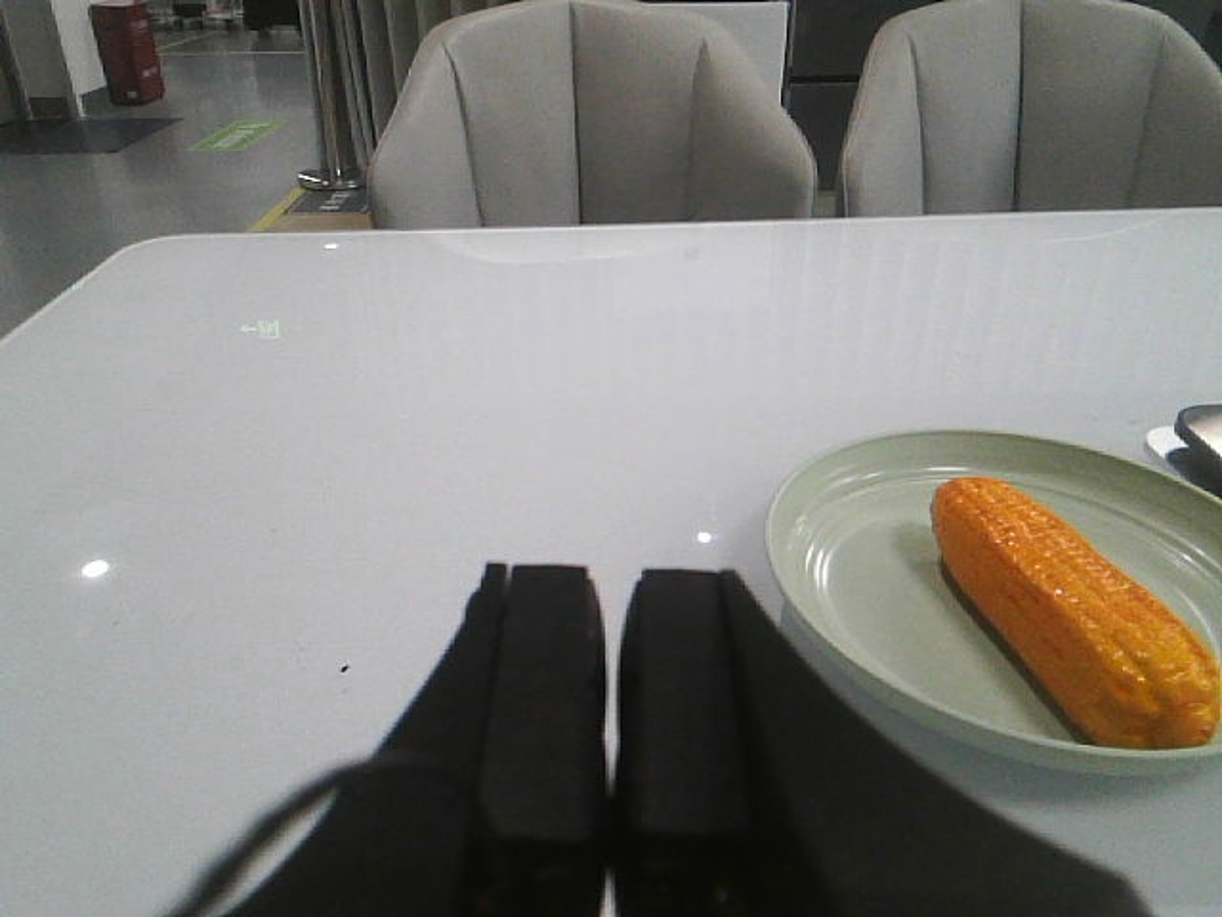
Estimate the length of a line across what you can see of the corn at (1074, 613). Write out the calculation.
Real size ~ 4.5 cm
Edge pixels: (1028, 665), (1116, 567)
Size in pixels = sqrt((1116 - 1028)**2 + (665 - 567)**2) = 132 px
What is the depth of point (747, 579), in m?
0.40
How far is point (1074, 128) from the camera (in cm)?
111.1
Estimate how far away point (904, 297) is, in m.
0.69
